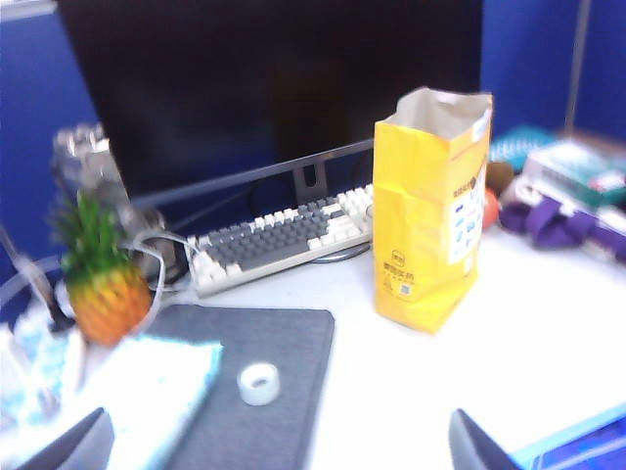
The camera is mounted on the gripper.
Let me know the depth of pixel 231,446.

45.0 centimetres, roughly.

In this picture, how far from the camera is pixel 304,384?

About 51.0 centimetres from the camera.

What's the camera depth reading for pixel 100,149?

I'd estimate 63.3 centimetres.

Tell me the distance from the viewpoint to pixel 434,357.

Close to 55.0 centimetres.

